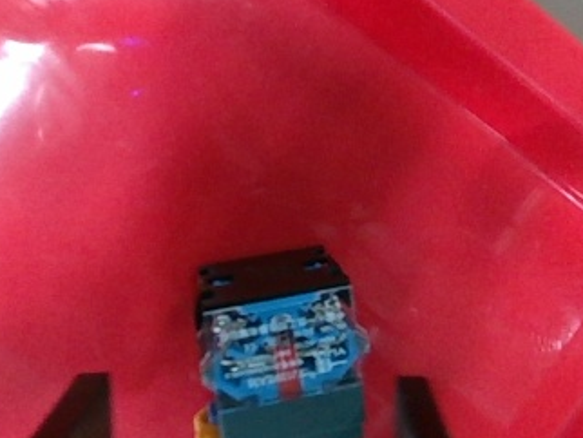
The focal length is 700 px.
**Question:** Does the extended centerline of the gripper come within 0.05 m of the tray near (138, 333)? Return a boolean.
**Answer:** True

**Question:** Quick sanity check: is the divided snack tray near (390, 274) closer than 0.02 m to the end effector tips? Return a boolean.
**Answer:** Divided snack tray not visible.

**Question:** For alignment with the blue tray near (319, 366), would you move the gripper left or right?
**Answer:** No blue tray in this image.

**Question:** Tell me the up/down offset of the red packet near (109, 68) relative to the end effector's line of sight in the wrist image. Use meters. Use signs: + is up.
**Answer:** Not found.

